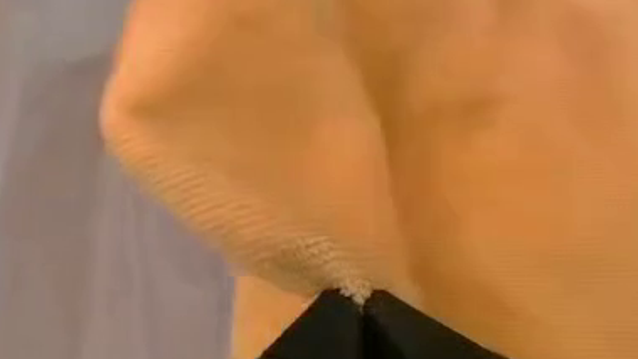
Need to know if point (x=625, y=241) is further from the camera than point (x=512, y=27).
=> Nope
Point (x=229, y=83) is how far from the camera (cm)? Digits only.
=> 14.9
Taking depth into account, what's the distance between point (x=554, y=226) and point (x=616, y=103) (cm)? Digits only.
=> 4.9
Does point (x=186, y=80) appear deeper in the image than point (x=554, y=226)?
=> Nope
